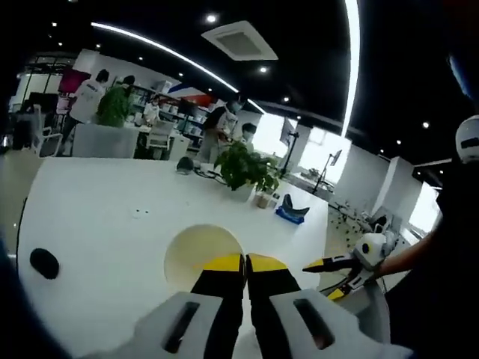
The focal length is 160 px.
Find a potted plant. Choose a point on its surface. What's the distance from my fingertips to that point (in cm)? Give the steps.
Where the fingertips would meet: pixel (240, 240), depth ≈ 12.4 cm
Potted plant: pixel (245, 170), depth ≈ 79.2 cm
Ahead = object depth - fingertip depth = 79.2 - 12.4 = 66.8 cm
Right of the fingertips ≈ 1.2 cm
Down from the fingertips ≈ -9.5 cm
Distance = √(ahead² + right² + down²) = √(66.8² + 1.2² + (-9.5)²) = 67.5 cm
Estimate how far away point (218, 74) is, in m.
3.92
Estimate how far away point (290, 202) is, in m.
0.92
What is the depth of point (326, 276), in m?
1.52
